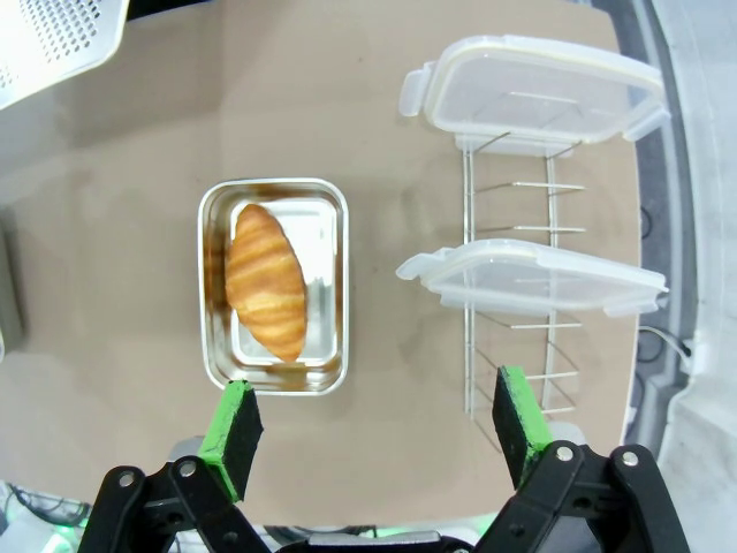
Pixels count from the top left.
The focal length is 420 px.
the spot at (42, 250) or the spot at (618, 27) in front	The spot at (42, 250).
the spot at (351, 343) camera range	40.8 cm.
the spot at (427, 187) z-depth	39.1 cm.
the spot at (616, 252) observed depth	40.5 cm.
